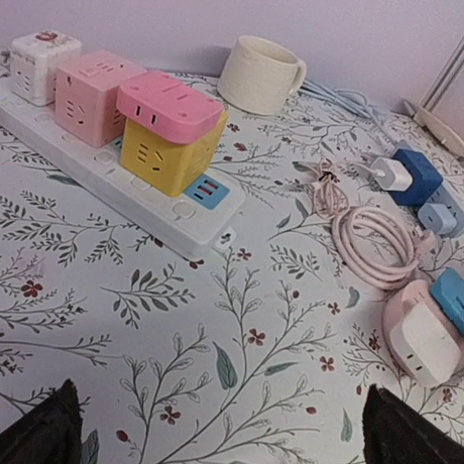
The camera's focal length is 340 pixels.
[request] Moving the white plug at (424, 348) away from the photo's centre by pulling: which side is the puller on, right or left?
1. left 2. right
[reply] 2
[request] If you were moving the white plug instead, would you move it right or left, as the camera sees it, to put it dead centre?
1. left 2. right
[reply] 1
